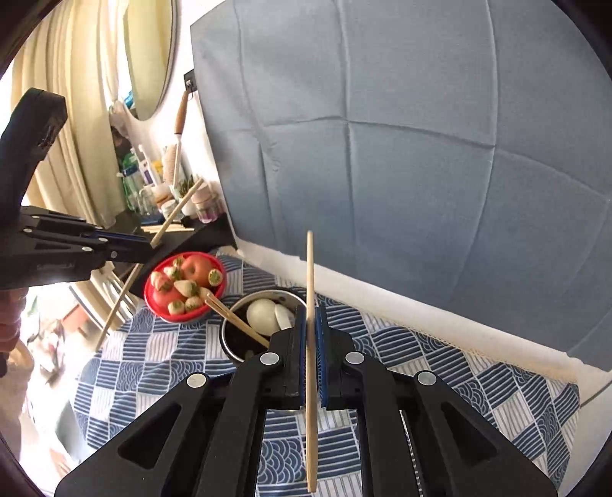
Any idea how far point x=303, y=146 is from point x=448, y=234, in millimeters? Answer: approx. 269 millimeters
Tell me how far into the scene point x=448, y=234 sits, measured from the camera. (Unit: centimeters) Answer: approx. 29.9 centimeters
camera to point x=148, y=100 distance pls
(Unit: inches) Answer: approx. 20.4 inches
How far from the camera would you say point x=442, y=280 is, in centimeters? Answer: approx. 34.8 centimeters
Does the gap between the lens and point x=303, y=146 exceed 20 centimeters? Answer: yes
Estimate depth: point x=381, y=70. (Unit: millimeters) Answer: approx. 221 millimeters
